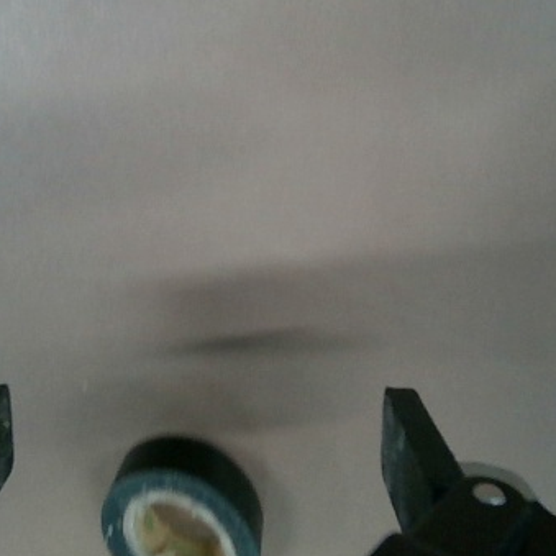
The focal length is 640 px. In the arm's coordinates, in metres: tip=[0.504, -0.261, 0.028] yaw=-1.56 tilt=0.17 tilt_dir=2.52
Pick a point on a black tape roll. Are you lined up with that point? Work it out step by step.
Black tape roll: pixel (182, 514)
Spot straight below the gripper: (214, 364)
Offset right in the picture ~ -0.011 m
Offset up in the picture ~ -0.049 m
Picture right, in the arm's axes = (cos(yaw), sin(yaw)) = (cos(-1.56), sin(-1.56)) = (0.011, -1.000)
Picture up, in the arm's axes = (-sin(yaw), cos(yaw)) = (1.000, 0.011)
Move = offset right * picture right + offset up * picture up = -0.011 * (0.011, -1.000) + (-0.049) * (1.000, 0.011) = (-0.049, 0.010) m
Target = tip + move = (0.504, -0.261) + (-0.049, 0.010) = (0.455, -0.251) m
Distance to move = sqrt((-0.049)**2 + 0.010**2) = 0.050 m
Lined up (within 0.02 m)? 0.050 >= 0.02, so no
